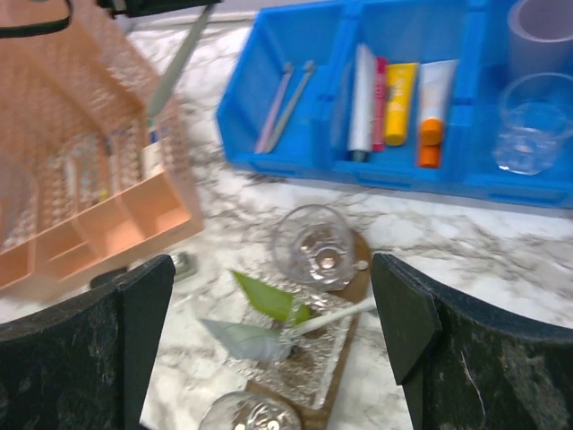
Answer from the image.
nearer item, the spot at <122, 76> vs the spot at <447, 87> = spot at <447, 87>
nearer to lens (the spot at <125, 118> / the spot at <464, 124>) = spot at <464, 124>
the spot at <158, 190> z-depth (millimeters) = 526
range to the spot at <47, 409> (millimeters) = 70
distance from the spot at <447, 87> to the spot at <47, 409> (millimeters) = 511
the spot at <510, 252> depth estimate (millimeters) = 397
